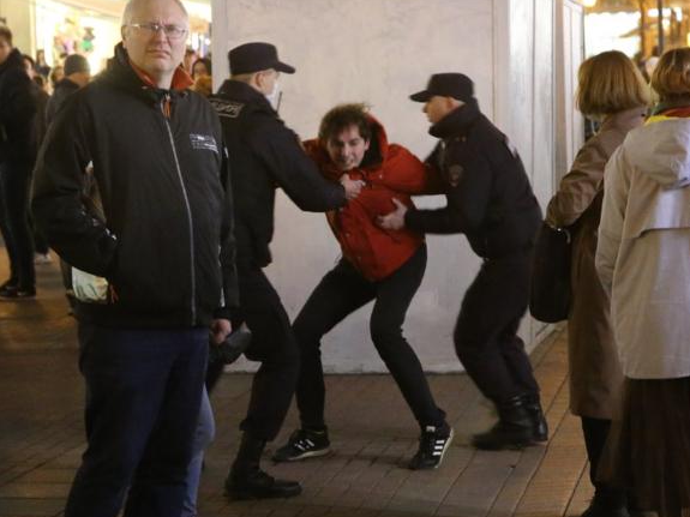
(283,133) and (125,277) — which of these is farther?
(283,133)

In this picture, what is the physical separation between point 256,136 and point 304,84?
319cm

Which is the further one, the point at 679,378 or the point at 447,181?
the point at 447,181

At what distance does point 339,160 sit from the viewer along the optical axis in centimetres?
801

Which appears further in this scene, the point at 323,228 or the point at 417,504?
the point at 323,228

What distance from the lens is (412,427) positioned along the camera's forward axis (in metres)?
9.05

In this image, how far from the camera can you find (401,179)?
8229 mm

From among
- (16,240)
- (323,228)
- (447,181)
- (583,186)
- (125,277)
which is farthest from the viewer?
(16,240)

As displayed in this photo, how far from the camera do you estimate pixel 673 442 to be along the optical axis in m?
6.04

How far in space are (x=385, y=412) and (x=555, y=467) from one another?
157 cm

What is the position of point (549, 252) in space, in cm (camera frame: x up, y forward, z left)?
(2, 703, -78)

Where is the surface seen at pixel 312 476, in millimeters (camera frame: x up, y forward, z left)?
(-945, 7958, 140)

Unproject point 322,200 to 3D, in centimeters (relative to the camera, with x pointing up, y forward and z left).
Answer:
(23, 738, 9)

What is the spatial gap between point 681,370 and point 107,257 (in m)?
1.94

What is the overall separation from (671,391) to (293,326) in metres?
2.45

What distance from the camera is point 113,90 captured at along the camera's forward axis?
17.8 ft

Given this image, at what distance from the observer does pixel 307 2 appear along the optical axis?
34.4 ft

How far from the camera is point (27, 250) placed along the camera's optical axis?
48.5 ft

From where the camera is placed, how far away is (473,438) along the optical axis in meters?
8.58

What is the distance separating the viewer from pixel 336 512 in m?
7.29

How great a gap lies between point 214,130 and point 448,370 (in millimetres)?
5256

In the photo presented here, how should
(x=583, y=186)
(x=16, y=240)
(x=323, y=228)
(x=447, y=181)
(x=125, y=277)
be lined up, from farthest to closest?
(x=16, y=240), (x=323, y=228), (x=447, y=181), (x=583, y=186), (x=125, y=277)

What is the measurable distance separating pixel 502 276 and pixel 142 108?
344 centimetres
